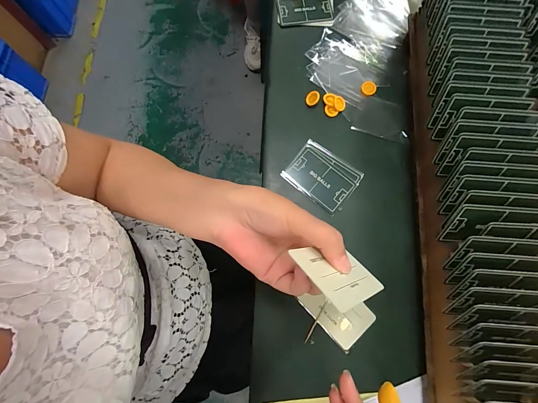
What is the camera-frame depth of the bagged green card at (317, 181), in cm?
36.0
